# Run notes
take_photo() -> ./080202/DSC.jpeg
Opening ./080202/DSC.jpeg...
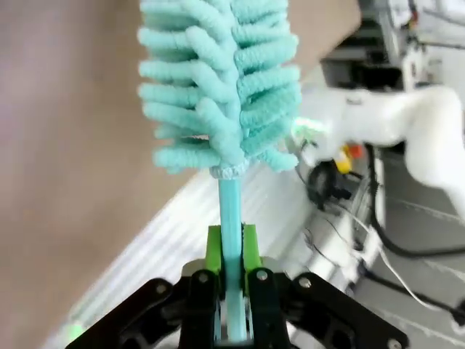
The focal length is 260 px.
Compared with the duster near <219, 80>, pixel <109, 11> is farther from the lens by 0.106 metres.
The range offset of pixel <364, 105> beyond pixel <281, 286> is 0.390 metres.
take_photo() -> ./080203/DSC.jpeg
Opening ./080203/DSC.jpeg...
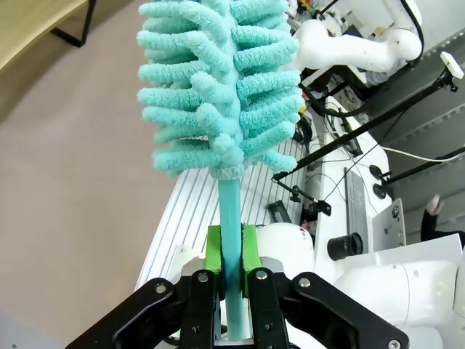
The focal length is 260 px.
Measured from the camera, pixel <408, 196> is 2.471 metres away.
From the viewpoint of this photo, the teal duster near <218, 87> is 0.086 metres away.
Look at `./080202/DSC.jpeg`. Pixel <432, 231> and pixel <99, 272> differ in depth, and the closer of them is pixel <99, 272>.
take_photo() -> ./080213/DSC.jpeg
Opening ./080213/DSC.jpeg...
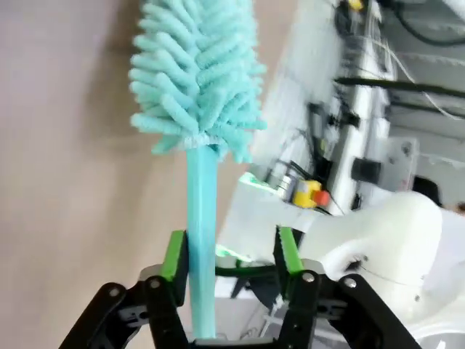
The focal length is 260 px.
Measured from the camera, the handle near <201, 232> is 0.141 metres away.
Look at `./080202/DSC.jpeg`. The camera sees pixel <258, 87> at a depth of 0.093 metres.
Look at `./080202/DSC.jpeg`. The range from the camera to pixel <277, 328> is 0.078 metres.
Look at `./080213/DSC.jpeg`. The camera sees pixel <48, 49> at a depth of 0.141 metres.
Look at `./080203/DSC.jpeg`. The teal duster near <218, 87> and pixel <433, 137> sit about 3.278 metres from each other.
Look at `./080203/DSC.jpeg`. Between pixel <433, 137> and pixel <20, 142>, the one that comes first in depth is pixel <20, 142>.
